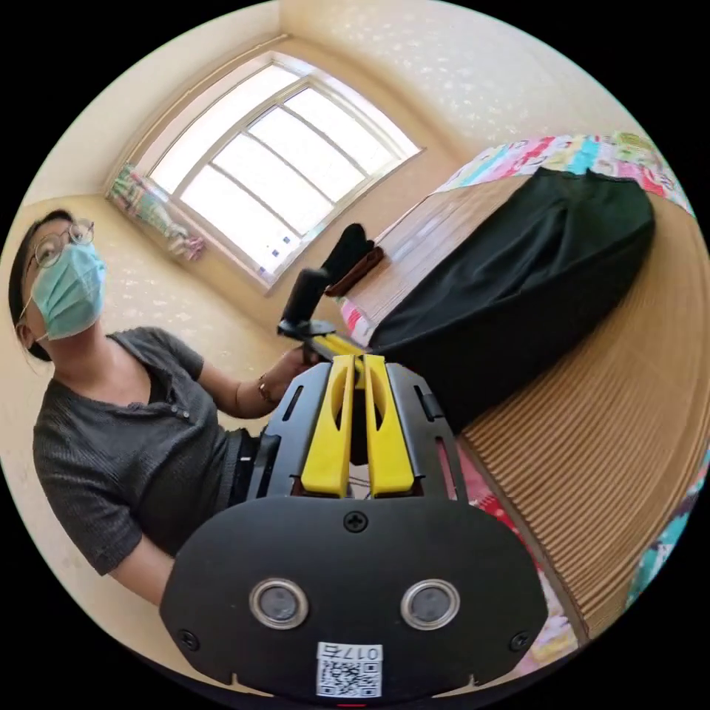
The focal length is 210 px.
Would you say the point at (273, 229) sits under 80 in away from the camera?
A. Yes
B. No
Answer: A
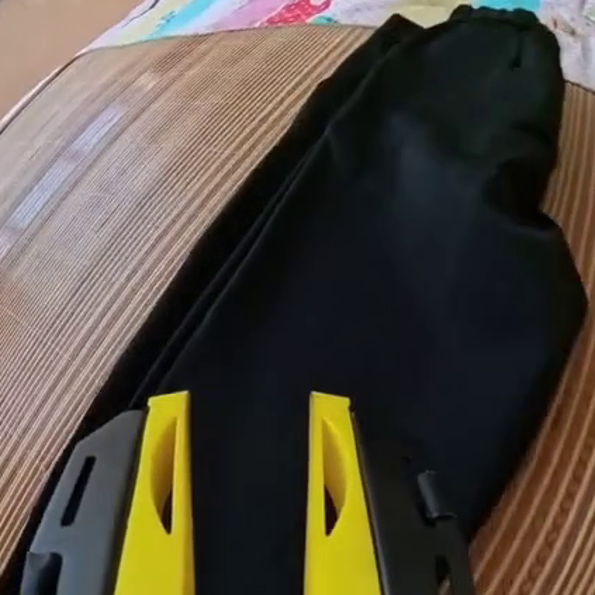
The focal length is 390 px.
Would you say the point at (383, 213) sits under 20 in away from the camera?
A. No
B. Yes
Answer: B
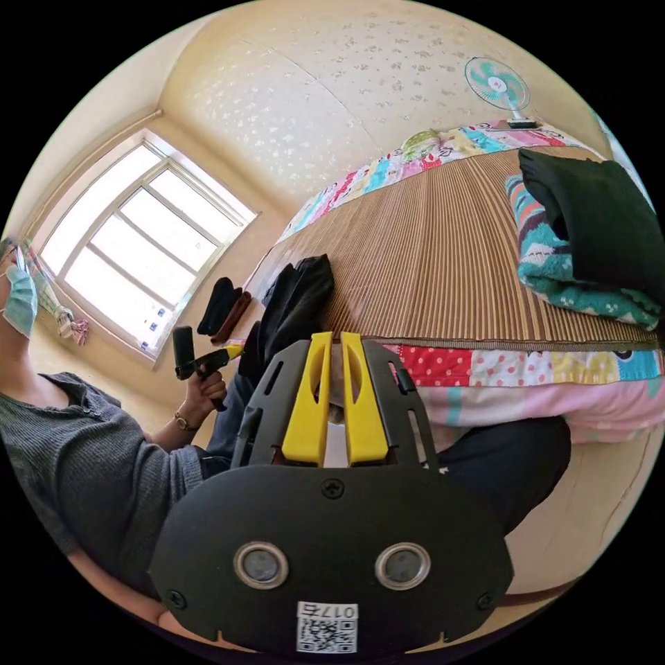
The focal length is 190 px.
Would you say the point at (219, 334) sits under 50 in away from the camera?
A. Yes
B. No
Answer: A
